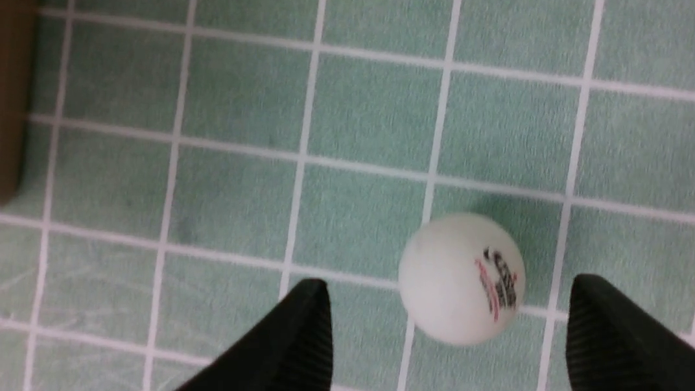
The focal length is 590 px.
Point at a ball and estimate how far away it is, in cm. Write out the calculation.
Position in the image: (462, 277)
Edges: (461, 213), (461, 345)
Size in pixels = 345 - 213 = 132 px
True size ≈ 4.0 cm
Distance from the camera = focal length * true size / size in pixels = 590 * 4.0 / 132 = 17.9 cm
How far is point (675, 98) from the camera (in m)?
0.202
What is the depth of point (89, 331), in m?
0.231
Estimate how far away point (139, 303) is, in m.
0.228
